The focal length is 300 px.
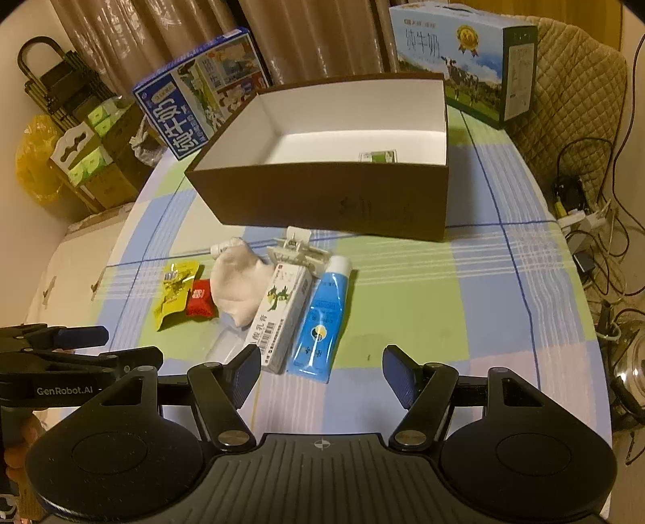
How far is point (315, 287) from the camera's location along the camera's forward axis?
0.365m

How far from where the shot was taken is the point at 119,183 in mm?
1088

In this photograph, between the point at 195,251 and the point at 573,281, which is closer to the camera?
the point at 573,281

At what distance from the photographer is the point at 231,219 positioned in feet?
1.476

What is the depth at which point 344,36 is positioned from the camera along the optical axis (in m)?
1.156

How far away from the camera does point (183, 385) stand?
0.266 feet

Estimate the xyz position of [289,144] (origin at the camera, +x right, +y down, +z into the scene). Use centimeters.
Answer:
(-6.4, -26.5, 54.5)

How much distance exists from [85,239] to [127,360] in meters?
1.503

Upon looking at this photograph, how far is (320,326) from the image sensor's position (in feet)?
1.068

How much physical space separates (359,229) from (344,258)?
56mm

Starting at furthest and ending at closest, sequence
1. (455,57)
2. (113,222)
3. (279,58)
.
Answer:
1. (279,58)
2. (113,222)
3. (455,57)

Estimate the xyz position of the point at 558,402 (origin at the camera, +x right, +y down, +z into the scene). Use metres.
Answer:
(0.238, 0.123, 0.214)

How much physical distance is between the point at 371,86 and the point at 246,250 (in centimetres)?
33.4

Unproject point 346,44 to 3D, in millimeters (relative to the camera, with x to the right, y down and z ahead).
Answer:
(124, -1203, 1194)

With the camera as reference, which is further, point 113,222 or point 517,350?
point 113,222

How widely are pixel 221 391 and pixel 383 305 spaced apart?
27.0cm

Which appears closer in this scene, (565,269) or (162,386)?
(162,386)

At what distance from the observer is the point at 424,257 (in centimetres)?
34.8

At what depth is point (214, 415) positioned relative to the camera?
2.56 inches

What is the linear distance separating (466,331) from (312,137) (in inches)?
17.46

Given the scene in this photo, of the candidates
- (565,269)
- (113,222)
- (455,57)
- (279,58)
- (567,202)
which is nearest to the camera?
(565,269)

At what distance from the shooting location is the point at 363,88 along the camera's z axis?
425 millimetres

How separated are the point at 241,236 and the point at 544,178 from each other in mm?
796
